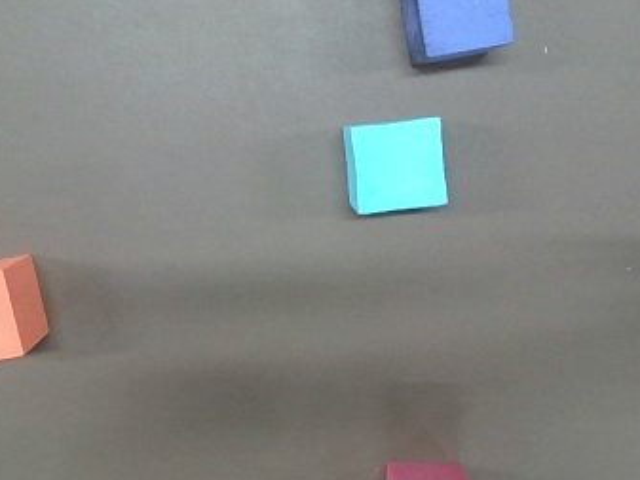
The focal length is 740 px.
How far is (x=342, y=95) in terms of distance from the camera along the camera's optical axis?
546 mm

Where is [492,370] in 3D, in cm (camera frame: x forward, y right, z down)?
(58.2, 13.5, 10.3)

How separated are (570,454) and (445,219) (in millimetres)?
219

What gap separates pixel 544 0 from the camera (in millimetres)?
543

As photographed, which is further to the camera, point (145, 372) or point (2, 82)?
point (145, 372)

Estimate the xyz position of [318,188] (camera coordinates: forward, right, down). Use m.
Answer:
(0.554, -0.002, -0.038)

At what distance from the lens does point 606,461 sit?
598 mm

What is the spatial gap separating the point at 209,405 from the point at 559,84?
36.1 centimetres

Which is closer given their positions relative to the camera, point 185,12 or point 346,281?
point 185,12

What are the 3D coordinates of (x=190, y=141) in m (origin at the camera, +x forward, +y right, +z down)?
(0.544, -0.096, -0.073)

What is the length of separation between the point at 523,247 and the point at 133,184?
0.981ft

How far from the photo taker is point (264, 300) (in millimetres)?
565

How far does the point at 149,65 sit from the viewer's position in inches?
21.06

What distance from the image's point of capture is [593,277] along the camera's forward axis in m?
0.575

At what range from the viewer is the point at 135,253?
55.4 cm

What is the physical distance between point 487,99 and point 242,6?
0.632 feet

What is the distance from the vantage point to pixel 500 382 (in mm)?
584

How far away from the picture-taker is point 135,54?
1.749 feet

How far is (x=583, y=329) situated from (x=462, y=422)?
12.0 cm

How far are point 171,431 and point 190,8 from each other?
0.323 m

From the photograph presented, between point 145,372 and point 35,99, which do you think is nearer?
point 35,99
